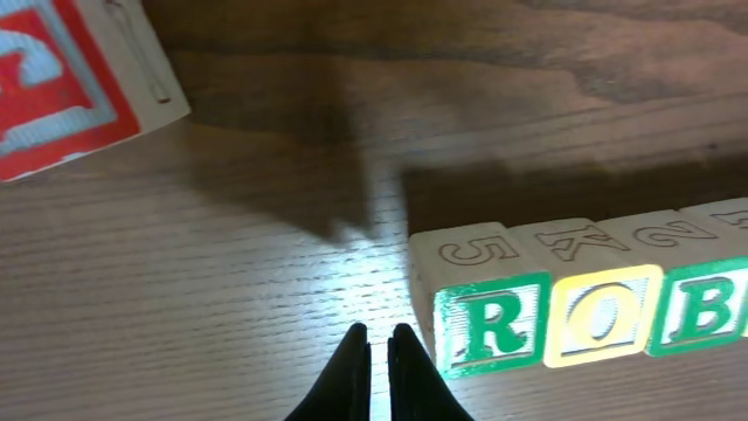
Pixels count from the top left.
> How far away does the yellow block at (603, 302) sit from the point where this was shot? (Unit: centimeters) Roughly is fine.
It's about 10 centimeters away.
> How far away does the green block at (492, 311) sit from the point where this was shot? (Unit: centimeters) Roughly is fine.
It's about 10 centimeters away.
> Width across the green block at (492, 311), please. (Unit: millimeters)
Best guess: 30 millimeters.
